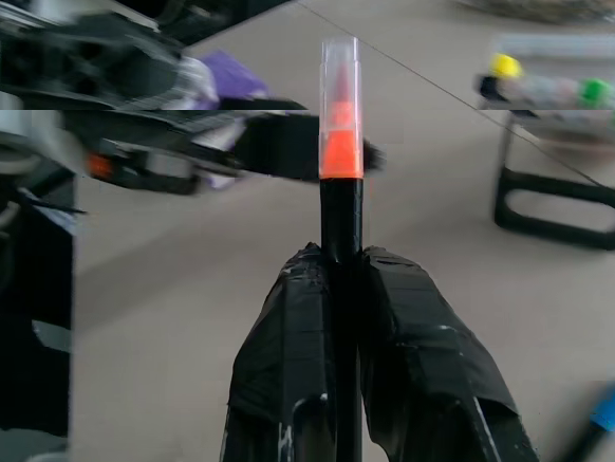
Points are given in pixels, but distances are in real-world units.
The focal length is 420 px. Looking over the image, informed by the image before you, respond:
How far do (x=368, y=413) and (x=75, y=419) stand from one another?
0.788 ft

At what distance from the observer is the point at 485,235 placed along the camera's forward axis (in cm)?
26.1

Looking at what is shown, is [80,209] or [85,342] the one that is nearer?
[85,342]

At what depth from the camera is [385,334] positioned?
64 mm

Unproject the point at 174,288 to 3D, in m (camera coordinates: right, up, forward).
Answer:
(-0.094, -0.041, 0.291)

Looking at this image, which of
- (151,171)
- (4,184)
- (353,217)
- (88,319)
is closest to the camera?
(353,217)

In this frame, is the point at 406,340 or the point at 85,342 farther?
the point at 85,342

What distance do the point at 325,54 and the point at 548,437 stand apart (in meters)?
0.184

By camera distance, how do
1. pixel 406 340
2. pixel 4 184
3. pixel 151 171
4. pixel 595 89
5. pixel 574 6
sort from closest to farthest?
pixel 406 340 < pixel 151 171 < pixel 595 89 < pixel 4 184 < pixel 574 6

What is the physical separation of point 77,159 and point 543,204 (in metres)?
0.263

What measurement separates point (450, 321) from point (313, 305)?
0.072 feet

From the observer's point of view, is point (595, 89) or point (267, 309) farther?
point (595, 89)

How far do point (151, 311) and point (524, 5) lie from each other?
44.8 centimetres

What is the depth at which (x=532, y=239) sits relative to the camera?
253 mm

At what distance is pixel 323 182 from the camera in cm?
9.6

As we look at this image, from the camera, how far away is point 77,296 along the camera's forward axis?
0.308 meters

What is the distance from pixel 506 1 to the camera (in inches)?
16.59

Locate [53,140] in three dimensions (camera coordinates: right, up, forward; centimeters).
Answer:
(-9.4, 3.4, 14.8)

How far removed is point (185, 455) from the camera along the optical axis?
0.697 feet

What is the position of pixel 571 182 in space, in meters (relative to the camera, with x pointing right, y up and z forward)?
(0.150, 0.028, 0.237)

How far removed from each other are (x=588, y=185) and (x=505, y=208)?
44mm

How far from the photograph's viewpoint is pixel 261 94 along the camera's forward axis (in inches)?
13.45

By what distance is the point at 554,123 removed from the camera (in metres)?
0.210
